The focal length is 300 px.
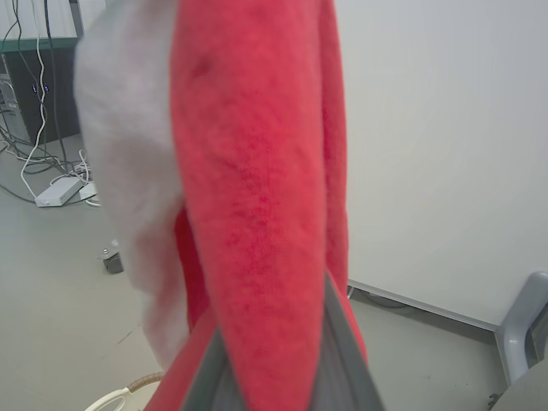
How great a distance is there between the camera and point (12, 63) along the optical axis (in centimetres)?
129.4

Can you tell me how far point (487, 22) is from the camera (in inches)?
16.43

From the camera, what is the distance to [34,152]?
1.49 meters

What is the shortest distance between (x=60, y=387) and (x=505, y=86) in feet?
3.05

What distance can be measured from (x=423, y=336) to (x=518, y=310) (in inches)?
8.05

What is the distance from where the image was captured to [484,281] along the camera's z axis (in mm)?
584

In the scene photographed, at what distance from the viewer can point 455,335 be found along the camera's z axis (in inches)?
26.84

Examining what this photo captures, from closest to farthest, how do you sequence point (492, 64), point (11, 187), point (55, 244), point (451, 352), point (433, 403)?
point (492, 64)
point (433, 403)
point (451, 352)
point (55, 244)
point (11, 187)

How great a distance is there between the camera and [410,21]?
1.503 feet

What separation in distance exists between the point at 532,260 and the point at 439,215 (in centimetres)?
18.7

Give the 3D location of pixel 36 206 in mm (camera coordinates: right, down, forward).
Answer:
(-856, 4, 1095)

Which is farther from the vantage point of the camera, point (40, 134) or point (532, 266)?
point (40, 134)

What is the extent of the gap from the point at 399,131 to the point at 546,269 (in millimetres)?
379

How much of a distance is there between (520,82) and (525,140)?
0.301ft

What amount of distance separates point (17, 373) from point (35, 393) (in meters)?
0.07

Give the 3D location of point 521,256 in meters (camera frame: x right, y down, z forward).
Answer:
(0.464, 0.095, 0.533)

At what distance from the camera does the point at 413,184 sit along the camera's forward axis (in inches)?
22.21

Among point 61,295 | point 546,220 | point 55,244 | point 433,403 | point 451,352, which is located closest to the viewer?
point 546,220

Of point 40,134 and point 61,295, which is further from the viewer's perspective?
point 40,134

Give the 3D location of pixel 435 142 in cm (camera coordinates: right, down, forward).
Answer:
(28.5, -11.1, 51.7)

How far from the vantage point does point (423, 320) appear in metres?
0.72

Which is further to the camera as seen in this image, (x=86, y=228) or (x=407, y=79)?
(x=86, y=228)

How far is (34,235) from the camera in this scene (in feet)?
3.14
